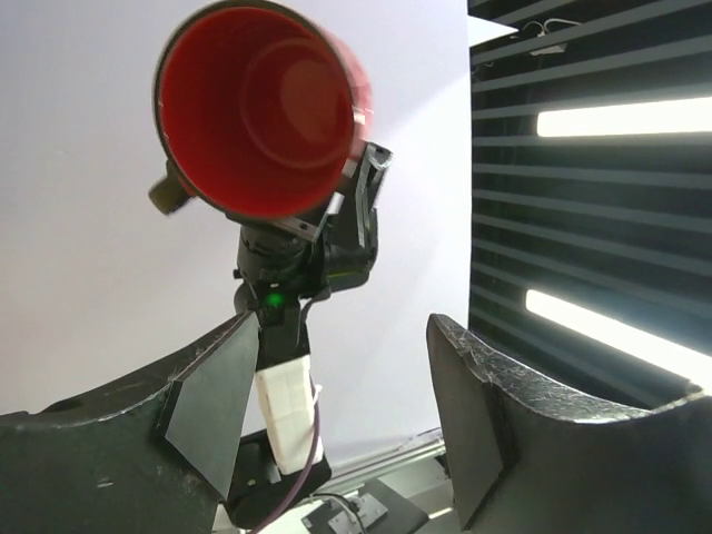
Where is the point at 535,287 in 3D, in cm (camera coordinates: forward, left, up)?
(256.6, -104.3, -8.4)

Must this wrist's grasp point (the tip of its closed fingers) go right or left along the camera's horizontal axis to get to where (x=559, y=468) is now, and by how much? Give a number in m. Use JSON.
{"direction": "right", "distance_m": 0.031}

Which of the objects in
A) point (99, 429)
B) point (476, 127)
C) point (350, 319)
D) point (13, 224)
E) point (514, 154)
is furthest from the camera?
point (476, 127)

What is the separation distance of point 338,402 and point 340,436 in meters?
0.088

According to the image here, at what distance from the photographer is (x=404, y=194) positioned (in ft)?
2.936

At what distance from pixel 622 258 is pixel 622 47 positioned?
944mm

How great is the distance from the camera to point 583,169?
2129 millimetres

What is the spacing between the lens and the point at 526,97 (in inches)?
94.99

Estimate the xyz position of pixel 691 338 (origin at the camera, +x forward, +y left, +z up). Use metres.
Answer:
(1.792, -1.383, -0.273)

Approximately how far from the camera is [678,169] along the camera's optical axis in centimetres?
175.4

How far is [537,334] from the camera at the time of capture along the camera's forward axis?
254.6 cm

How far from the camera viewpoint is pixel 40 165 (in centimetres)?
64.2

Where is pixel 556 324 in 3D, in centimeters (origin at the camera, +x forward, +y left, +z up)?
(240.0, -109.4, -28.2)

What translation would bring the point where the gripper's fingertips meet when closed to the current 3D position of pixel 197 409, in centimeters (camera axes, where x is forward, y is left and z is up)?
(-5.2, 3.1, -1.4)

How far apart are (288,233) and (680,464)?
0.950ft

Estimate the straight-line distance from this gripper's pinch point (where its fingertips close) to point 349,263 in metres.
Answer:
0.239

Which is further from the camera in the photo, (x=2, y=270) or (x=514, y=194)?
(x=514, y=194)

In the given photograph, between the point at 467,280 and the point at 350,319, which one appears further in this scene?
the point at 467,280

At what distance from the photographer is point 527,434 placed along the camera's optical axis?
2.48 inches

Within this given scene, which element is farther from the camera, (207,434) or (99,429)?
(207,434)

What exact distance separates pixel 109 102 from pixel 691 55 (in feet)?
6.665

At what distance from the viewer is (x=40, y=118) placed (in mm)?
631

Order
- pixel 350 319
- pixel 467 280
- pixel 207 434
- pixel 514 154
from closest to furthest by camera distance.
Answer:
pixel 207 434, pixel 350 319, pixel 467 280, pixel 514 154

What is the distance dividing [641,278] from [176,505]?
2.309 metres

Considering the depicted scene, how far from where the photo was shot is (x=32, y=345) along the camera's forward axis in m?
0.688

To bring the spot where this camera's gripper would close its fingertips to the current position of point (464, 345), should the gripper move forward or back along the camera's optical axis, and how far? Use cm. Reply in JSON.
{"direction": "back", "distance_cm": 4.1}

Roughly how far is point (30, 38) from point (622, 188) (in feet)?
7.103
